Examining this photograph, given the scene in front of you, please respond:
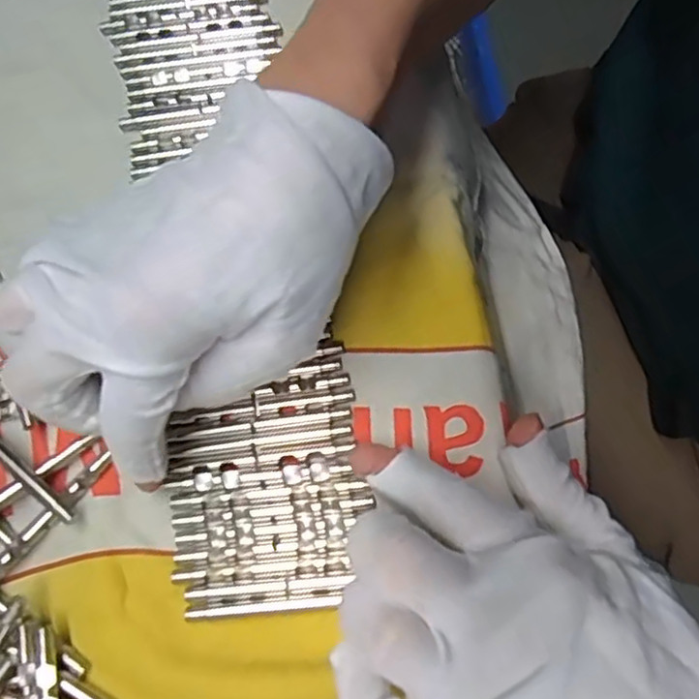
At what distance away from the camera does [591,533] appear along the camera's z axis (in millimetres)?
216

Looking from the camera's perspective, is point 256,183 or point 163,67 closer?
point 256,183

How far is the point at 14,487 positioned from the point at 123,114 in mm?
153

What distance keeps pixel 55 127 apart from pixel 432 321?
177 mm

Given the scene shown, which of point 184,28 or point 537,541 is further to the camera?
point 184,28

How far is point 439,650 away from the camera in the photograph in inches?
7.03

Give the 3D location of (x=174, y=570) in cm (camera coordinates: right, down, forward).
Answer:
(-5.9, 7.4, 23.4)

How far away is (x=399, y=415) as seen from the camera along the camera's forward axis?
0.246 m

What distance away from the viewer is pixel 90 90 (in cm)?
28.6

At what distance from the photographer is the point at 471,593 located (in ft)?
0.602

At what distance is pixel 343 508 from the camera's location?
236mm

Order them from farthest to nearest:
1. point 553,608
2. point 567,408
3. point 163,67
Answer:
point 567,408 → point 163,67 → point 553,608

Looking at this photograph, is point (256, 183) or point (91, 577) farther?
point (91, 577)

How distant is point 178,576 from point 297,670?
0.049m

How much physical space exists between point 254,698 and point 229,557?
4.3cm

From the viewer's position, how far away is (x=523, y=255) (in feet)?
1.137

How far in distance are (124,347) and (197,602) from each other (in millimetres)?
99

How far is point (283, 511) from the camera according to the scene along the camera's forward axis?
23.6 cm

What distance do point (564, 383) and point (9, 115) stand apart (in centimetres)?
28.6

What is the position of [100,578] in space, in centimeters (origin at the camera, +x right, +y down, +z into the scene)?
(-8.4, 7.7, 23.6)

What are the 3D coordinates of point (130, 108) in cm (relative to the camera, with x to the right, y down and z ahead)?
(-9.1, -10.0, 28.0)

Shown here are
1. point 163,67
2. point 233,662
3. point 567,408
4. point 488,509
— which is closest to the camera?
point 488,509

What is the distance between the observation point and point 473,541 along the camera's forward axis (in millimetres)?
201
